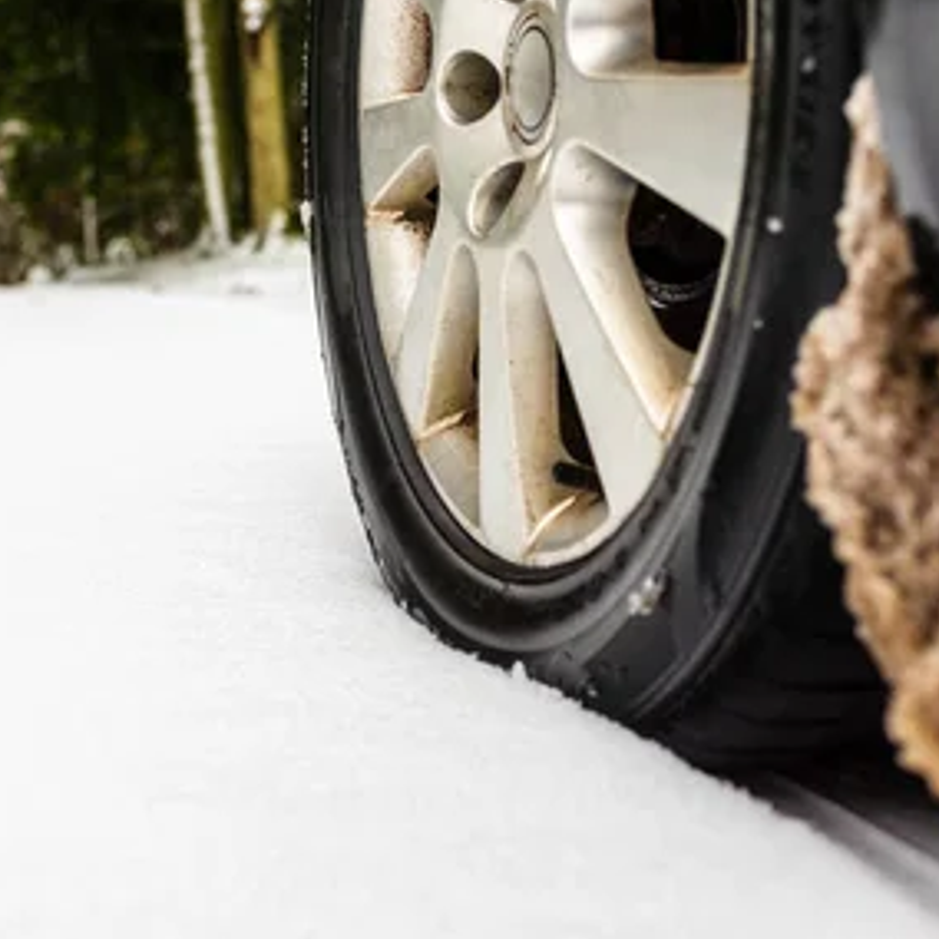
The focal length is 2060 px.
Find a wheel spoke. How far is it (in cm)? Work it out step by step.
Location: (514, 408)
Edges: (510, 259), (517, 557)
Apparent span = sqrt((517 - 510)**2 + (557 - 259)**2) = 298 px
Real span ~ 14.1 cm
Depth = focal length * real span / apparent span = 2060 * 14.1 / 298 = 97.5 cm
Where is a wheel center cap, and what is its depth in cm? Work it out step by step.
Location: (530, 81)
Edges: (530, 18), (530, 143)
Apparent span = 143 - 18 = 125 px
Real span ~ 5.8 cm
Depth = focal length * real span / apparent span = 2060 * 5.8 / 125 = 95.6 cm
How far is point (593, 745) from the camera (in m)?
0.84
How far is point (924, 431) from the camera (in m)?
0.66
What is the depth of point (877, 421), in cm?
66.9
